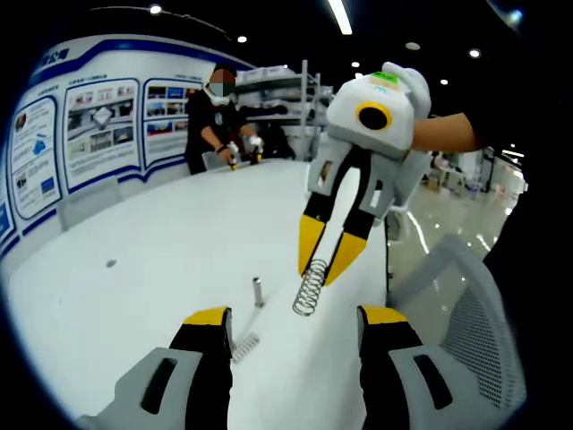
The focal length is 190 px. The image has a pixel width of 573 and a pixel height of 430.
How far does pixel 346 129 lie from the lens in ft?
0.462

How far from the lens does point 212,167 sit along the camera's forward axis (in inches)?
53.26

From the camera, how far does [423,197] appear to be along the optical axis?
125.66 inches

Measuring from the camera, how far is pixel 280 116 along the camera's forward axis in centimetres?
211.4

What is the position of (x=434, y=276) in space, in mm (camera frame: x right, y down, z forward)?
(223, 88, 223)

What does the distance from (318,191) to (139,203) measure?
0.908m

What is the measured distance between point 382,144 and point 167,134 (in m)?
2.508

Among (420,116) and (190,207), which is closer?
(420,116)

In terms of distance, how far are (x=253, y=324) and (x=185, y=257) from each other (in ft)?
0.784

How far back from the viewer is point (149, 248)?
1.293ft

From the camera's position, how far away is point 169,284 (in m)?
0.300

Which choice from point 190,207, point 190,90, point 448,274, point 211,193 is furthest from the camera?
point 190,90

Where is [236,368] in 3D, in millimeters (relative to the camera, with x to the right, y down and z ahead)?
(-70, 191, 180)

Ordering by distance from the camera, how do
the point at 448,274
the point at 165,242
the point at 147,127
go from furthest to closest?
1. the point at 147,127
2. the point at 165,242
3. the point at 448,274

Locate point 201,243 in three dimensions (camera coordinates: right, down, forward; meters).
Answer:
(-0.226, 0.060, 0.441)

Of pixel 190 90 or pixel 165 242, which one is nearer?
pixel 165 242

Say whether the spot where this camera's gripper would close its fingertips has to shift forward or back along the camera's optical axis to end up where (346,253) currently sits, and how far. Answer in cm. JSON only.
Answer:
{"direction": "forward", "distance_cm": 2.7}

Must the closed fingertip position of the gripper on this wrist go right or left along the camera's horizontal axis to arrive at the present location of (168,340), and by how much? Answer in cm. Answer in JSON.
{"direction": "left", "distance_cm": 18.6}

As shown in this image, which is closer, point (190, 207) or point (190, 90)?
point (190, 207)

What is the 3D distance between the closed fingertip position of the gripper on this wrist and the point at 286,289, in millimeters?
216

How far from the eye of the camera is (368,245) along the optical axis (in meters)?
0.457

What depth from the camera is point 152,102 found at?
142.7cm

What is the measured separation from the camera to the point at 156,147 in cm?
171.1

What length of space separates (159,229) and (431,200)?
13.726ft

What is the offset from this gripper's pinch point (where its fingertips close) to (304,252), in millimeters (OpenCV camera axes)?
(7, -33, 33)

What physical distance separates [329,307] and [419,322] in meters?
0.155

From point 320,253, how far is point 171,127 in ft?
7.919
